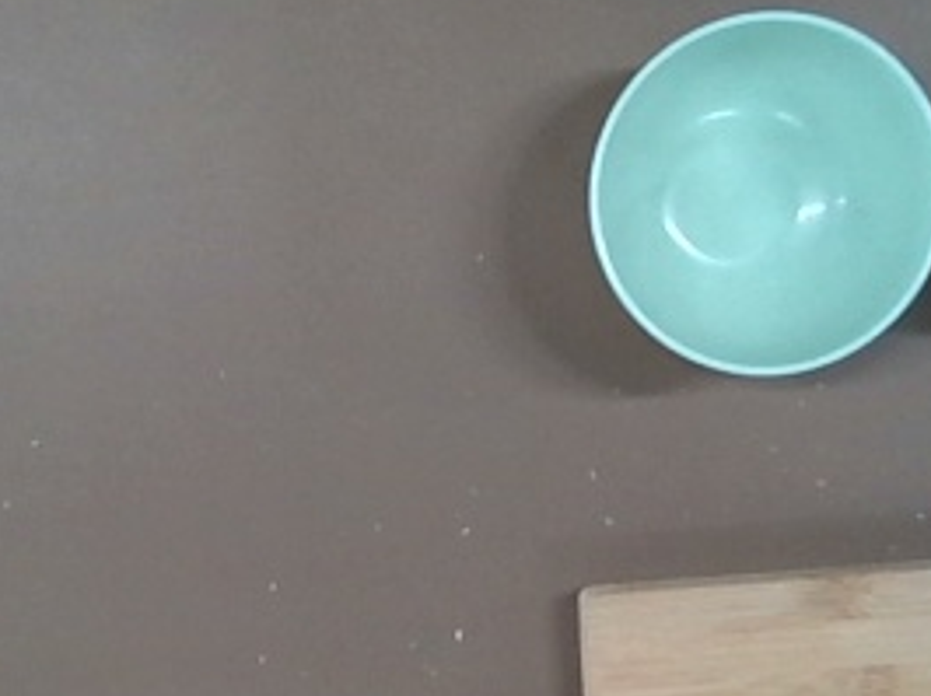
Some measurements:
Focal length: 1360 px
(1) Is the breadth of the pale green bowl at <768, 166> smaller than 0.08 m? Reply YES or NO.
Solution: NO
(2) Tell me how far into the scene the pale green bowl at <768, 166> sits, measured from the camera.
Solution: The depth is 0.488 m.
